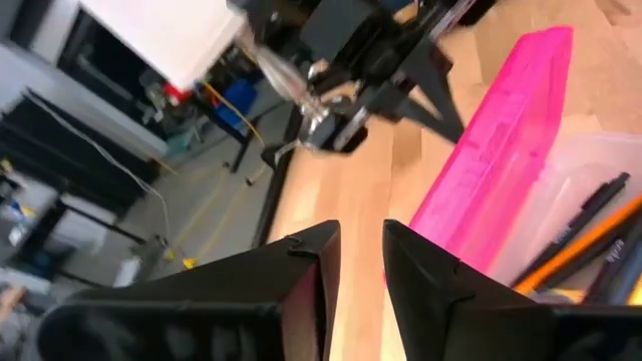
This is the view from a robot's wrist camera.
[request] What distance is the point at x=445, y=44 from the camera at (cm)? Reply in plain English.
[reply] The point at x=445, y=44 appears at a camera distance of 56.8cm.
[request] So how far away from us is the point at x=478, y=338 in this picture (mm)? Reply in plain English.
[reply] The point at x=478, y=338 lies at roughly 54mm from the camera.
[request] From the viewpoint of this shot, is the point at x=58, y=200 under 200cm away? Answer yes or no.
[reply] No
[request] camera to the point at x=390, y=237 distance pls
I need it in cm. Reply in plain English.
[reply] The camera is separated from the point at x=390, y=237 by 9.7cm.
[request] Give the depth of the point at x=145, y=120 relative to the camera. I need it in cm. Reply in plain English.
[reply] Relative to the camera, the point at x=145, y=120 sits at a depth of 469.1cm.
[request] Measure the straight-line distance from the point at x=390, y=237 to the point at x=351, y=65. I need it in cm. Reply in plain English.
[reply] The point at x=390, y=237 and the point at x=351, y=65 are 20.2cm apart.
